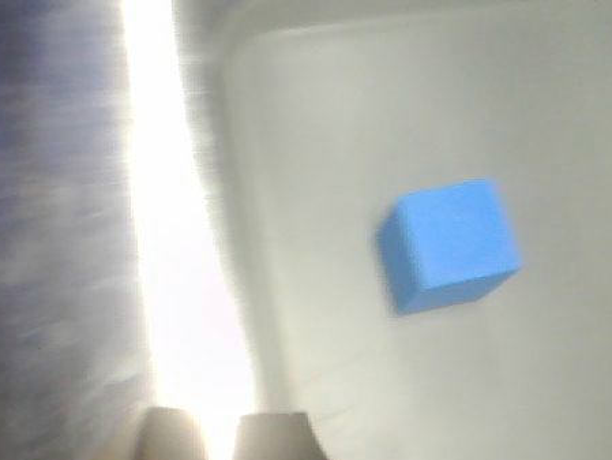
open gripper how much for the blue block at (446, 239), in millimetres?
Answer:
46
